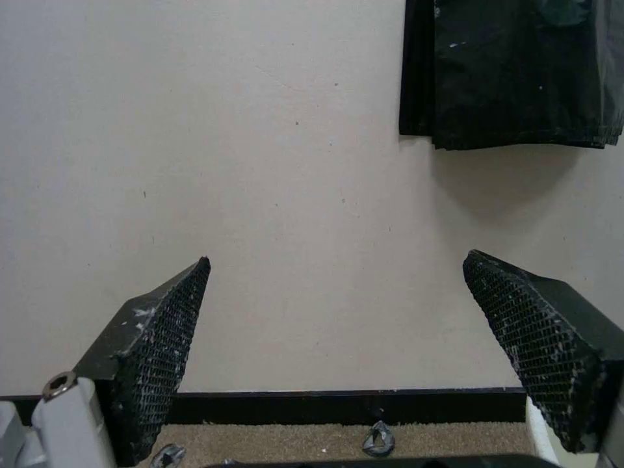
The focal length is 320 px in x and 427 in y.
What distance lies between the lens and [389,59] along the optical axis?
465 millimetres

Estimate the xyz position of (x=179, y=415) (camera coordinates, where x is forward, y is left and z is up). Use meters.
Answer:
(0.602, 0.254, -0.257)

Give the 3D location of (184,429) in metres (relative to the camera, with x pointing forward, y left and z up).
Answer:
(0.596, 0.242, -0.276)

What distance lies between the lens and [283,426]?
1.956 ft

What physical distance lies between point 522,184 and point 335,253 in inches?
12.19

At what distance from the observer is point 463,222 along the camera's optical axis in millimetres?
516

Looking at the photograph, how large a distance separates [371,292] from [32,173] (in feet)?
1.944

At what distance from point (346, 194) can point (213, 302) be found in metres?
0.274

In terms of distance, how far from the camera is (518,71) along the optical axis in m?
0.384

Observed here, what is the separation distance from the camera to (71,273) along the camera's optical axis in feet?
1.842

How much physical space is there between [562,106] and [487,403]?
0.411m

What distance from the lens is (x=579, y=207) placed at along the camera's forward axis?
0.507m

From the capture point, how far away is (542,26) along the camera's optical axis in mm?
364

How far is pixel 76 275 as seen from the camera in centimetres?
56.2

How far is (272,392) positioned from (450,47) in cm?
51.8

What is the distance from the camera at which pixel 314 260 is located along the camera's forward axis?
21.23 inches

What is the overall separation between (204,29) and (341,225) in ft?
1.003

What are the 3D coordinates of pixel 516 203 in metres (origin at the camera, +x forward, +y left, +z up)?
(0.507, -0.331, 0.039)
